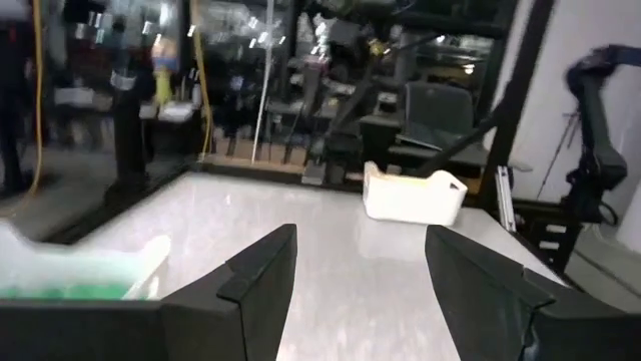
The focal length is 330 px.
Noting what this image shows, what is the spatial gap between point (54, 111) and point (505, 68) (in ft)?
12.485

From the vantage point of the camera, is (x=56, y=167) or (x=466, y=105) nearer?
(x=466, y=105)

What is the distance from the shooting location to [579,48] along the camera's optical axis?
2.503 m

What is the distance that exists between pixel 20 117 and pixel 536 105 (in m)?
3.807

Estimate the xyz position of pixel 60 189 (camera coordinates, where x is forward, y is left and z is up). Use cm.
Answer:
(241.9, 198.1, -4.2)

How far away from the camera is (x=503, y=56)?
9.380 feet

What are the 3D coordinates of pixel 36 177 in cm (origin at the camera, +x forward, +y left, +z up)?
(243.1, 217.3, 4.2)

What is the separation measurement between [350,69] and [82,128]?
295.8 centimetres

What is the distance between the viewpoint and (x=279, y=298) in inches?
3.36

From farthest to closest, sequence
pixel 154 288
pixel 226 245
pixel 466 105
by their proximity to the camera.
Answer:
pixel 466 105, pixel 226 245, pixel 154 288

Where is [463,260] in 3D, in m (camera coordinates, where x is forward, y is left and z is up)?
(0.080, -0.035, -0.019)

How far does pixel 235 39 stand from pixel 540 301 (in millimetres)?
2864

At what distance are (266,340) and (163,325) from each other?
1.73 inches

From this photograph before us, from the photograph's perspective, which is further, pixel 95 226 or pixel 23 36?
pixel 23 36

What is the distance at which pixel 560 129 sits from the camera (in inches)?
105.08

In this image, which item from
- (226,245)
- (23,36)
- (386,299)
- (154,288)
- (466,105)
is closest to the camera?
(154,288)

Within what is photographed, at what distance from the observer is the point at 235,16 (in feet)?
8.227

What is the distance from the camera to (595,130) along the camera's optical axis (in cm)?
75.0

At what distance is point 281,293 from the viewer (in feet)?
0.287

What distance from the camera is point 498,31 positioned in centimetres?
289.2

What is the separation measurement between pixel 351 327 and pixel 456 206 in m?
0.383

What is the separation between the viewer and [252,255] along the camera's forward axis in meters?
0.081

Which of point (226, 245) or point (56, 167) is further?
point (56, 167)
